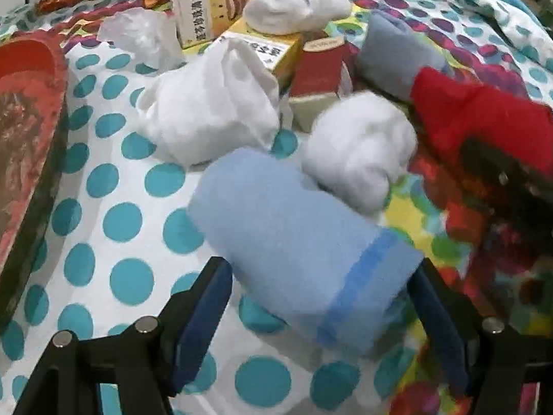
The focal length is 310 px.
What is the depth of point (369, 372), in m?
0.12
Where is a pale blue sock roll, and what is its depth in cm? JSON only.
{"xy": [294, 243], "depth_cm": 11.0}
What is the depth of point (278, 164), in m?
0.13
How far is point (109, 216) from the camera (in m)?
0.14
